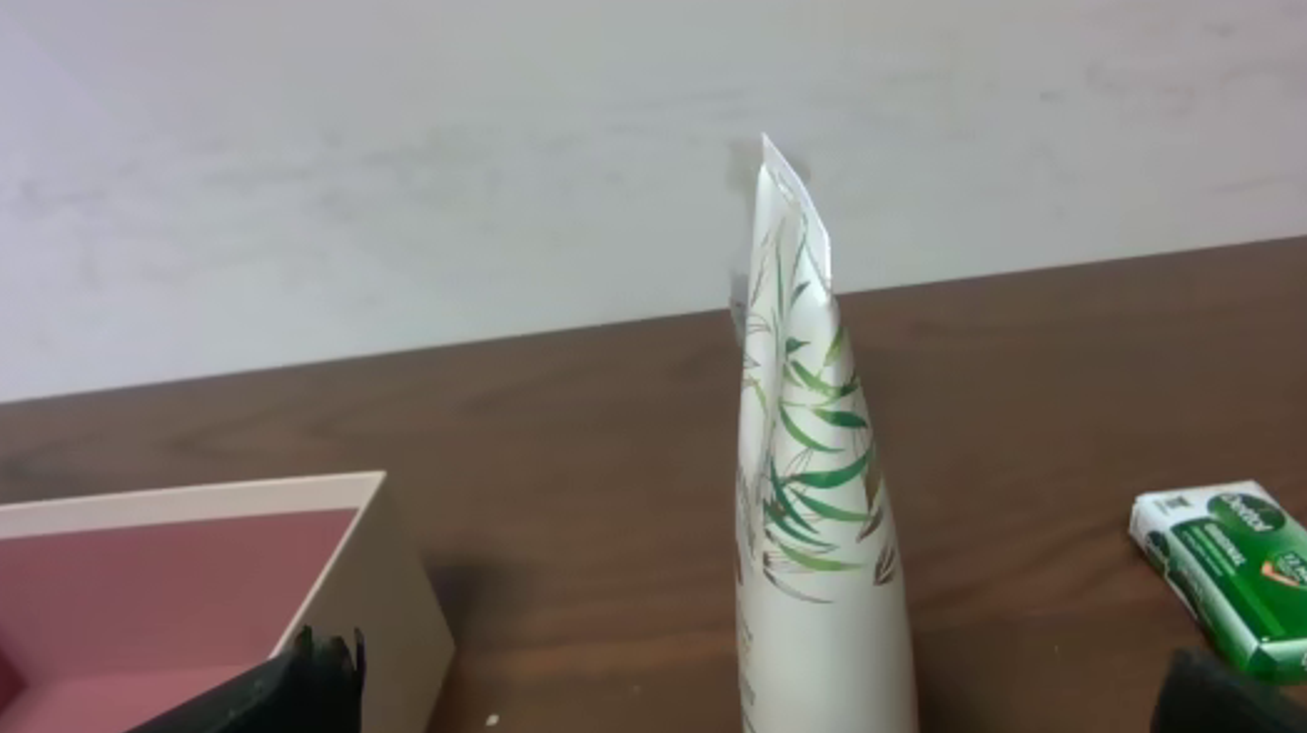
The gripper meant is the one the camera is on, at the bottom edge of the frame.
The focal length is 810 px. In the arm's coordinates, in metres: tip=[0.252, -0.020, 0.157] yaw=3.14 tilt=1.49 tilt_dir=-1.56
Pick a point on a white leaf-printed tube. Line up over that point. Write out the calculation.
White leaf-printed tube: at (819, 542)
Going straight down, the gripper lands: below the image
Gap right in the image: about 0.009 m
Gap up in the image: about 0.068 m
Image right, in the arm's axes = (cos(yaw), sin(yaw)) = (cos(3.14), sin(3.14)) = (-1.000, 0.002)
Image up, in the arm's axes = (-sin(yaw), cos(yaw)) = (-0.002, -1.000)
Move = gap right * image right + gap up * image up = 0.009 * (-1.000, 0.002) + 0.068 * (-0.002, -1.000) = (-0.009, -0.068) m
Goal = tip + move = (0.252, -0.020) + (-0.009, -0.068) = (0.243, -0.088) m
Length of the move = sqrt((-0.009)^2 + (-0.068)^2) = 0.069 m
Lined up already (within 0.02 m)? 0.069 >= 0.02, so no
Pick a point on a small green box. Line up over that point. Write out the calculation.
Small green box: at (1263, 579)
Going straight down, the gripper lands: below the image
Gap right in the image: about 0.164 m
Gap up in the image: about 0.159 m
Image right, in the arm's axes = (cos(yaw), sin(yaw)) = (cos(3.14), sin(3.14)) = (-1.000, 0.002)
Image up, in the arm's axes = (-sin(yaw), cos(yaw)) = (-0.002, -1.000)
Move = gap right * image right + gap up * image up = 0.164 * (-1.000, 0.002) + 0.159 * (-0.002, -1.000) = (-0.164, -0.159) m
Goal = tip + move = (0.252, -0.020) + (-0.164, -0.159) = (0.088, -0.179) m
Length of the move = sqrt((-0.164)^2 + (-0.159)^2) = 0.228 m
Lined up already (within 0.02 m)? 0.228 >= 0.02, so no
